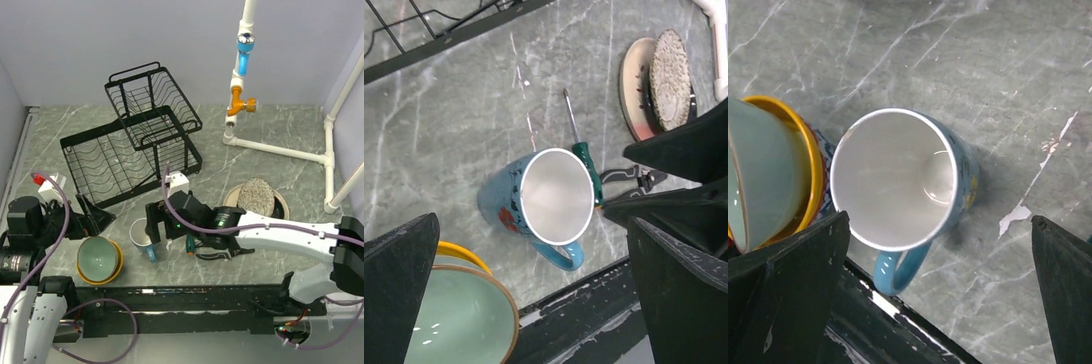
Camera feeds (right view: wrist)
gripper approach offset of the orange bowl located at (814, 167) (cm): 8.0
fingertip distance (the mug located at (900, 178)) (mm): 117
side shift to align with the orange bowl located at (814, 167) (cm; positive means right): -9.4
